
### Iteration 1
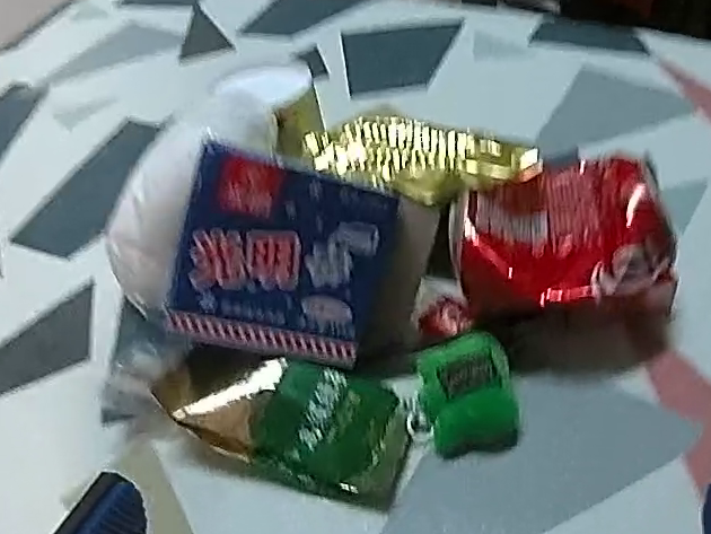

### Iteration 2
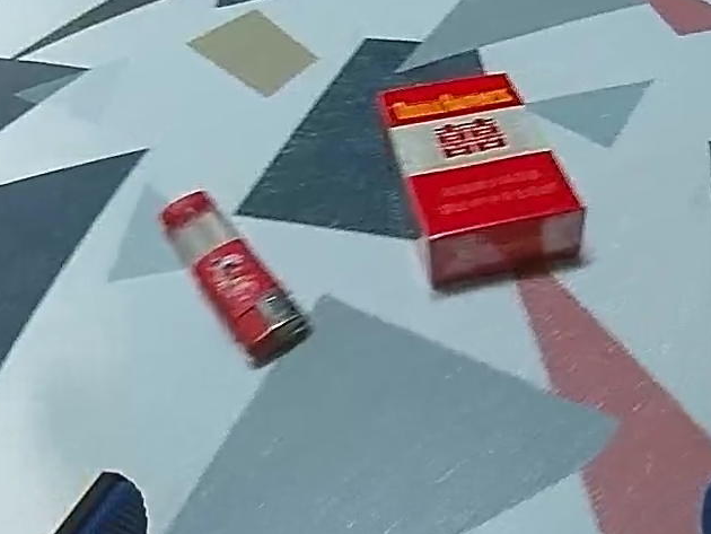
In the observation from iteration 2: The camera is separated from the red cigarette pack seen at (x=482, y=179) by 9.5 inches.
